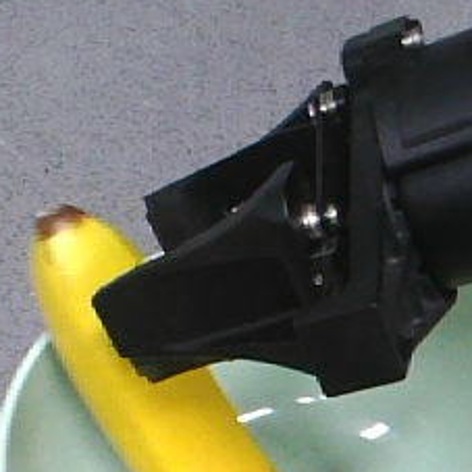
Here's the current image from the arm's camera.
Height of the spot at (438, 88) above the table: 8 inches
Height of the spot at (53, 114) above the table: 0 inches
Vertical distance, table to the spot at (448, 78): 8 inches
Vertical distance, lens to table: 13 inches
